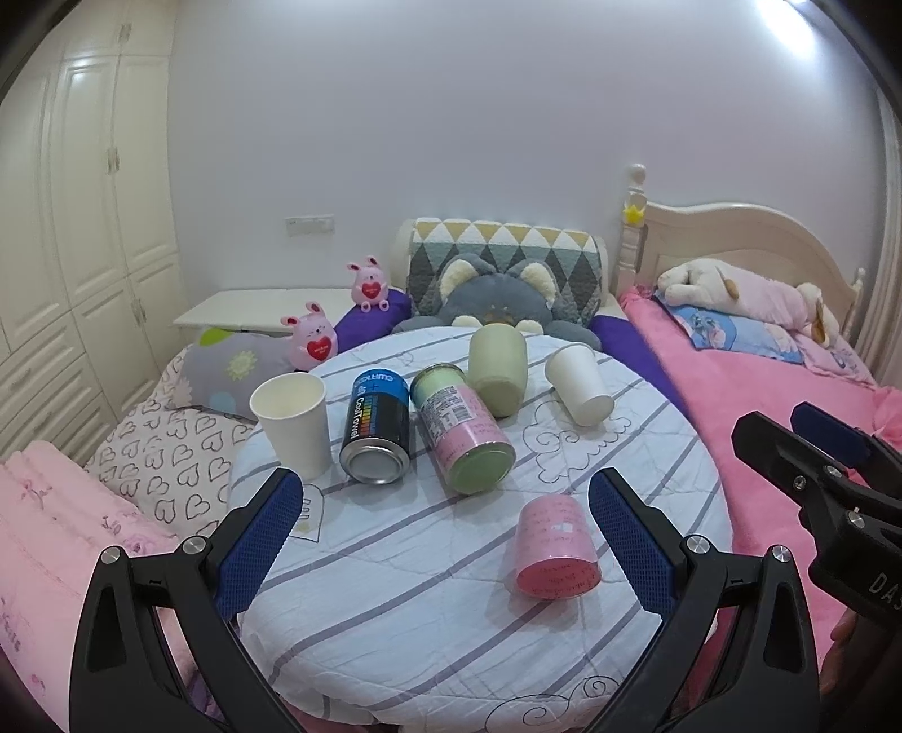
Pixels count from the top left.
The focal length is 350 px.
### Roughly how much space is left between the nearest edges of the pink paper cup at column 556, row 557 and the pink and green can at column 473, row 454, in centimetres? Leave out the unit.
5

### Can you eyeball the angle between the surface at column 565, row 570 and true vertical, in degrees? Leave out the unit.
9

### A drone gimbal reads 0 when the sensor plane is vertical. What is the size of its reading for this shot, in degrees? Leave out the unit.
32

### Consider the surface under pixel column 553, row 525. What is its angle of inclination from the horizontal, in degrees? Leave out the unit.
20

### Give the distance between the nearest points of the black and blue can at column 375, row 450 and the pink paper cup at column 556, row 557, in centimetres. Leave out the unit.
11

